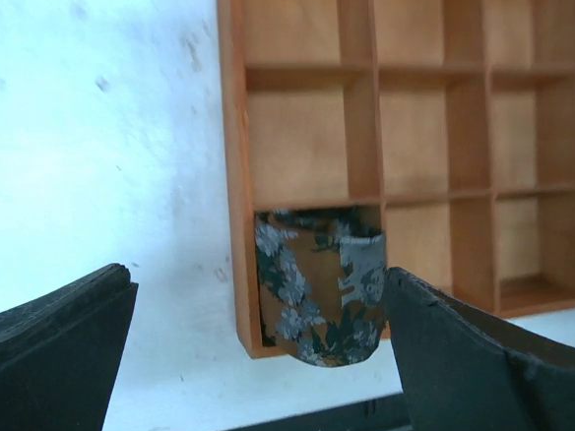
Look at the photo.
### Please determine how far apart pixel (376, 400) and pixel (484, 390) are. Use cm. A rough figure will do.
27 cm

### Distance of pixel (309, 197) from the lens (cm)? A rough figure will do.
31 cm

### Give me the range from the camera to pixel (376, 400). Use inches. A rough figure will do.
13 in

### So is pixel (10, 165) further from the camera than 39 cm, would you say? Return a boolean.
False

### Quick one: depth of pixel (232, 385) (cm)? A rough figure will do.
29 cm

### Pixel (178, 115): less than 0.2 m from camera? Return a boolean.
False

